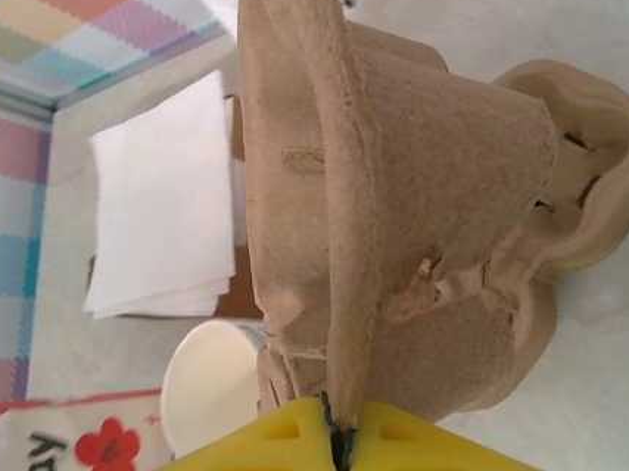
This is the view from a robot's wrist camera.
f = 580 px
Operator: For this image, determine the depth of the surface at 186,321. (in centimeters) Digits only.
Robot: 61.7
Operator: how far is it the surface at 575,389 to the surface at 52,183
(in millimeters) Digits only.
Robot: 735
